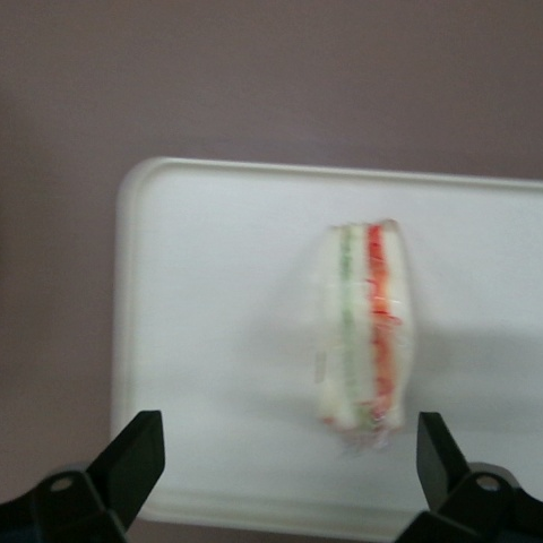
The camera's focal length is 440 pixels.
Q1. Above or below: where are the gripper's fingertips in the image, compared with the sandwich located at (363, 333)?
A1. Below

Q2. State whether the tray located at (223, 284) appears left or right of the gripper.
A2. Left

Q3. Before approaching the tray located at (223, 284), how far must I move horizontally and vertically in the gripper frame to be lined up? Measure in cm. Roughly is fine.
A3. Left 6 centimetres, then up 2 centimetres

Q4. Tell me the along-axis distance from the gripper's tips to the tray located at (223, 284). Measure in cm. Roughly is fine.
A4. Approx. 16 centimetres

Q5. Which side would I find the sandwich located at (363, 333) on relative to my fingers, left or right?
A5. Right

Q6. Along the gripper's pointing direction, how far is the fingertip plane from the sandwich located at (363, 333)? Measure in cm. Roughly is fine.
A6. Approx. 13 centimetres

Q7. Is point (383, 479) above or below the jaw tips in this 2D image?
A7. Below

